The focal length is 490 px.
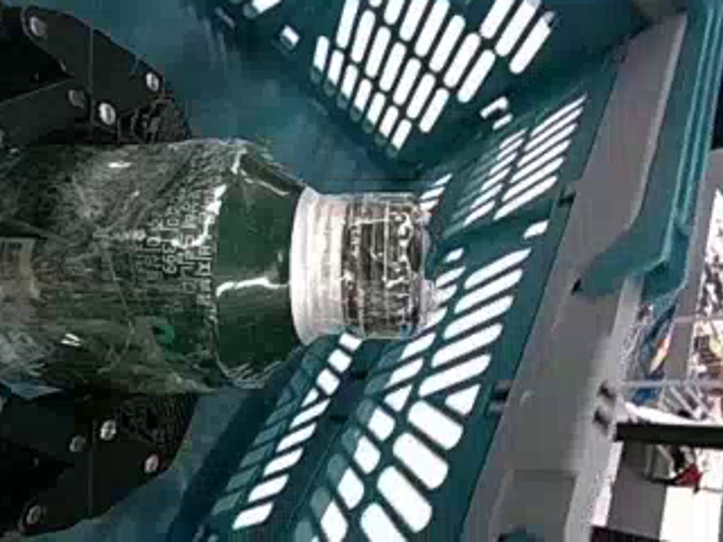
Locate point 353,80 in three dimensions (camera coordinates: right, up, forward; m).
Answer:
(-0.006, 0.152, 0.390)

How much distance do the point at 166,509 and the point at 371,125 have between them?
295mm

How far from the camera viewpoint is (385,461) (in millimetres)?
182

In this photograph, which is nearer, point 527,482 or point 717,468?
point 527,482

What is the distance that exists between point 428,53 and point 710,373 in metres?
1.591

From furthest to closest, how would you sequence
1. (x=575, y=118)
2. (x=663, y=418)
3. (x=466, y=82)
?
(x=663, y=418), (x=466, y=82), (x=575, y=118)

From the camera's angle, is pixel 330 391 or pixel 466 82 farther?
pixel 466 82

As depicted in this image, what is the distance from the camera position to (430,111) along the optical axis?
34.5cm

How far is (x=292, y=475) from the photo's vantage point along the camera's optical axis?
0.228 m

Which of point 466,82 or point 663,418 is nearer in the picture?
point 466,82

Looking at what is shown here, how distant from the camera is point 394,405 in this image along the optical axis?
20.1 cm

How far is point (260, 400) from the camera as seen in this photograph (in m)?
0.319

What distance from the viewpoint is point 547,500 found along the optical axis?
119 millimetres

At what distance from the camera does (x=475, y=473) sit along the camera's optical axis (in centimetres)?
14.3

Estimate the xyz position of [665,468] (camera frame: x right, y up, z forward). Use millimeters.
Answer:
(1166, -759, 1826)

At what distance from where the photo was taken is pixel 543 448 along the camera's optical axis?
128mm

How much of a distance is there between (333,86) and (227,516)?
0.295 metres

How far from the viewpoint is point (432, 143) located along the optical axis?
368 mm

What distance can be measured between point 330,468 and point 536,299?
111mm

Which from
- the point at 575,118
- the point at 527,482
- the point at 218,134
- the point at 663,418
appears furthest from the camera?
the point at 663,418

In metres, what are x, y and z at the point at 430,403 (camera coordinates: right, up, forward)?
(0.026, -0.050, 0.184)

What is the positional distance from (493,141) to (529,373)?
197 mm

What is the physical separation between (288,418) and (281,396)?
0.115 ft
